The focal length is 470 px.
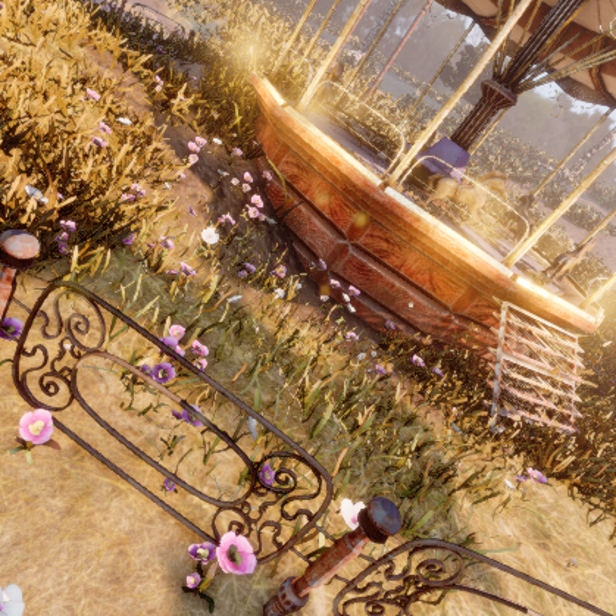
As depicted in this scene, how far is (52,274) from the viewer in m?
3.35

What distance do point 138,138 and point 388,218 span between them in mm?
3482

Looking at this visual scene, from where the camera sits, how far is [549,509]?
5.32 meters

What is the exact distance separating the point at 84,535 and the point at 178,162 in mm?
5407

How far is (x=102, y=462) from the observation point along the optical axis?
235 centimetres

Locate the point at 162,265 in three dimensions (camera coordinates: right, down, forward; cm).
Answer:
(-128, -38, 400)

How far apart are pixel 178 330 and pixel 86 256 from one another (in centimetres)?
112

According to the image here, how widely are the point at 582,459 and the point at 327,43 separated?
1769 inches

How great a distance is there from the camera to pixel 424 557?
3.48 meters

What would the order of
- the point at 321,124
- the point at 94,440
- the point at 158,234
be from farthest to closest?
the point at 321,124 > the point at 158,234 > the point at 94,440

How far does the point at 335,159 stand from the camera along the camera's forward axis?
6.30m

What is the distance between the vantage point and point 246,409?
79.8 inches

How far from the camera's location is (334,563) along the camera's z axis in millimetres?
2183

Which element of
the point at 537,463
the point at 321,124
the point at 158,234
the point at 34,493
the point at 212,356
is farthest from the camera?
the point at 321,124

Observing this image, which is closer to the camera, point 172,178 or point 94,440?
point 94,440

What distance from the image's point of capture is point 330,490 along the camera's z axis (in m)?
2.08

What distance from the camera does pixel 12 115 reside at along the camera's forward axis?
422 centimetres

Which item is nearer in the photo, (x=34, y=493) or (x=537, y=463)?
(x=34, y=493)

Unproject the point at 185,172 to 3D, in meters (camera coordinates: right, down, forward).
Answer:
(-1.75, -1.92, 6.47)

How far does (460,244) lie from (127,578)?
530 cm

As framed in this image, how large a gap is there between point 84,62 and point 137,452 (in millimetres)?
5558

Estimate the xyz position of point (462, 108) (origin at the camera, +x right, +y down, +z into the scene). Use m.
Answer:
(16.16, -21.35, 50.79)

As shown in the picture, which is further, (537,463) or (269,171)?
(269,171)
